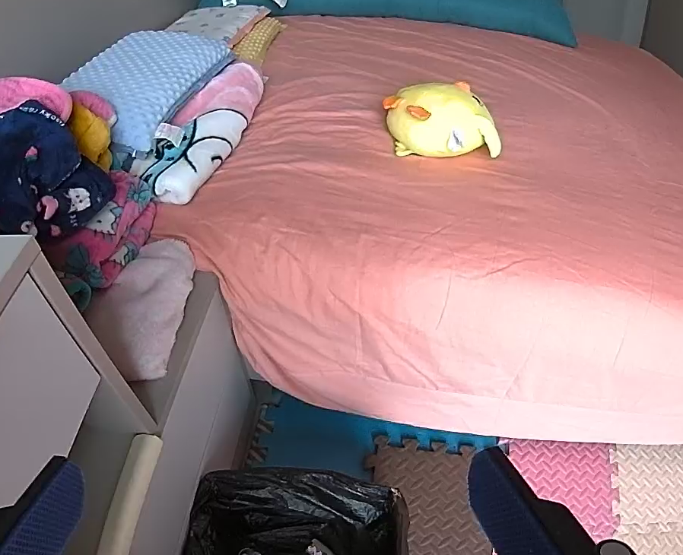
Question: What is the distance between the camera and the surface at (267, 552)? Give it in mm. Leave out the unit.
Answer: 761

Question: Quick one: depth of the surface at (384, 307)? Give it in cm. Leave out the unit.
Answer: 70.6

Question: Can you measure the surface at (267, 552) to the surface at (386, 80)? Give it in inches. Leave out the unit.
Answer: 42.8

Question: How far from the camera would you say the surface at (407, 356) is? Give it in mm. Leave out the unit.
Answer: 763

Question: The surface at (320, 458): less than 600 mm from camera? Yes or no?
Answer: no

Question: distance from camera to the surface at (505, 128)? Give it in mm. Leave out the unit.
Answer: 930

